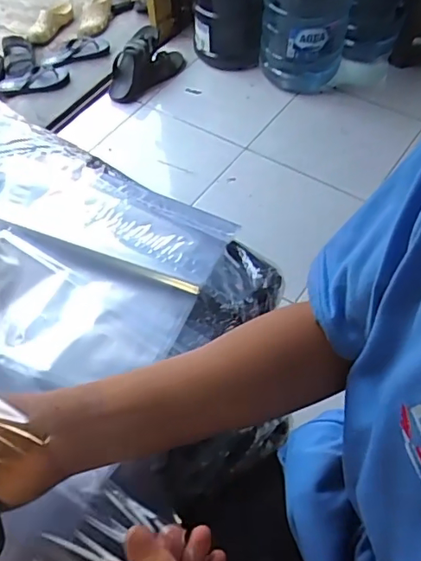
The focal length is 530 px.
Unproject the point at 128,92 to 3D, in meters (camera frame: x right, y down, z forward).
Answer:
(-0.275, -0.627, 1.742)

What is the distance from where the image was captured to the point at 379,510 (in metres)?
0.345

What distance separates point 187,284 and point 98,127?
135.3 cm

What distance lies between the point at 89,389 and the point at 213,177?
1.266m

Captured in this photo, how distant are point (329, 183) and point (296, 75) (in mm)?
412

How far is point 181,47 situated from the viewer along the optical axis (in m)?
1.926

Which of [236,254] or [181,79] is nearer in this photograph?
[236,254]

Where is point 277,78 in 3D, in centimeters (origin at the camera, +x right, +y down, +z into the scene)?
(21.6, -66.1, 173.4)

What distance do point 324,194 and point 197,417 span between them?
119.8 cm

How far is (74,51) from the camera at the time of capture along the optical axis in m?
1.949

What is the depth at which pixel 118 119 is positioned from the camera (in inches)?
69.79

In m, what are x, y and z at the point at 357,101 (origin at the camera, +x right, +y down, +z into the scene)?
(0.478, -0.585, 1.749)

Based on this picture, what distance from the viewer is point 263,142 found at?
161.8 cm

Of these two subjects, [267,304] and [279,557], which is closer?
[279,557]

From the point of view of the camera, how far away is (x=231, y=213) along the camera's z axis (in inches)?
58.04

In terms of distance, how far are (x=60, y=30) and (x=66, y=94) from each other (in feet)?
1.437

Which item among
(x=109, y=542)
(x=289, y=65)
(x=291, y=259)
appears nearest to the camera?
(x=109, y=542)

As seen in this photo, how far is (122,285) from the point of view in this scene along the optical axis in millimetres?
596

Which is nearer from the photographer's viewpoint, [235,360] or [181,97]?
[235,360]

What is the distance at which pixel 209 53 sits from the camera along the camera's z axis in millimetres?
1811

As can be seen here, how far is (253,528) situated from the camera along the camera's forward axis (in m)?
0.490

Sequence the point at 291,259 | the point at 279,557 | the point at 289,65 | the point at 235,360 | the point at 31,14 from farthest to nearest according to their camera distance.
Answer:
the point at 31,14 > the point at 289,65 > the point at 291,259 > the point at 279,557 > the point at 235,360

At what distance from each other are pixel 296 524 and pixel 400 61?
173.0 cm
